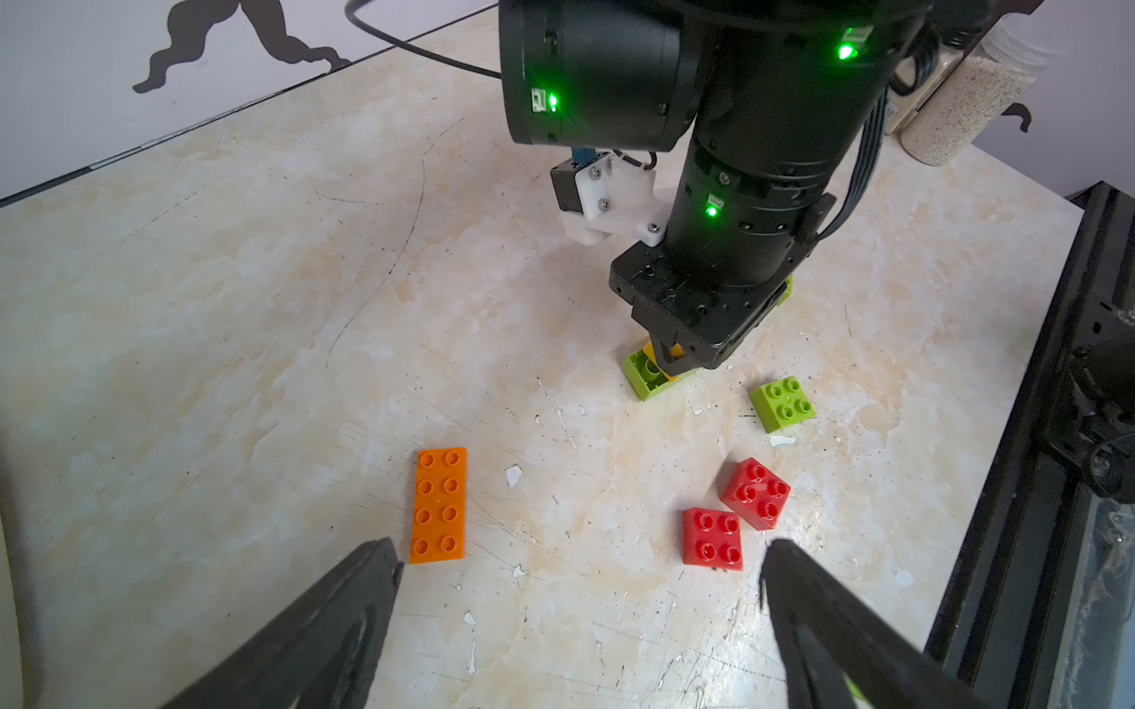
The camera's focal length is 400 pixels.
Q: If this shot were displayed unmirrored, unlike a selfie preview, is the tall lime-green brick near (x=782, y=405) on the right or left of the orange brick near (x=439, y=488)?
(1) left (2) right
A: 2
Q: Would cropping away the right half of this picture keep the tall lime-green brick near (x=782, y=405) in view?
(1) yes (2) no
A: 2
